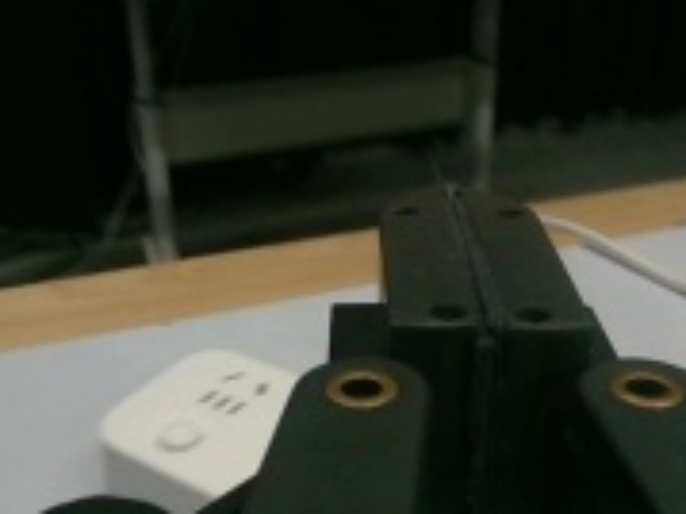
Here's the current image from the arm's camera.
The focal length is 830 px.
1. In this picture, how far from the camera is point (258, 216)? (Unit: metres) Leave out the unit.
2.12
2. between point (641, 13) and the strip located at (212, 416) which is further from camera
point (641, 13)
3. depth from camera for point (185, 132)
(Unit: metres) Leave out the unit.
1.85
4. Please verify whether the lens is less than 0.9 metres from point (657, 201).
Yes
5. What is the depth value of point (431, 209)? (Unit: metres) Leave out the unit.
0.11
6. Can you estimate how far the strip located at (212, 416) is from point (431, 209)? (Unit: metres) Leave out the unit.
0.20
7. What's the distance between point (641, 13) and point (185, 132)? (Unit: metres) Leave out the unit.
1.61
